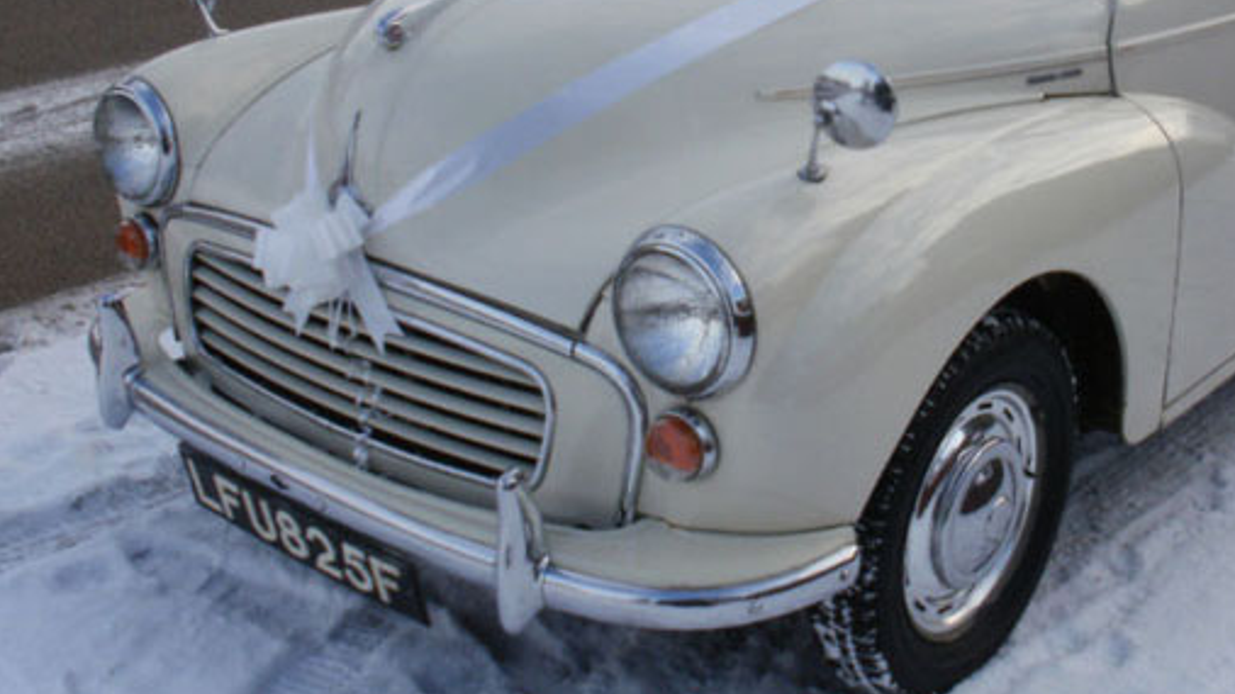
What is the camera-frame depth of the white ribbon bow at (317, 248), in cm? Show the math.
Opposite edges: (308, 150), (380, 347)
Physical span across the line of sight ≈ 35.8 cm
Span in the image = √((380 − 308)² + (347 − 150)²) = 210 px
Focal length ≈ 1660 px
Depth = focal length × physical span / span in the image = 1660 × 35.8 / 210 = 283.0 cm
